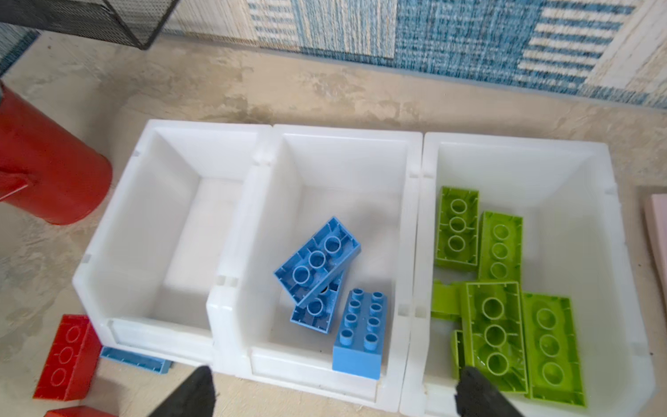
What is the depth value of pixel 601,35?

About 28.8 cm.

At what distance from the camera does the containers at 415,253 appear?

About 18.9 cm.

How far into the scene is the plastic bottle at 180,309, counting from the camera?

Not in view.

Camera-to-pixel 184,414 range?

About 7.5 cm.

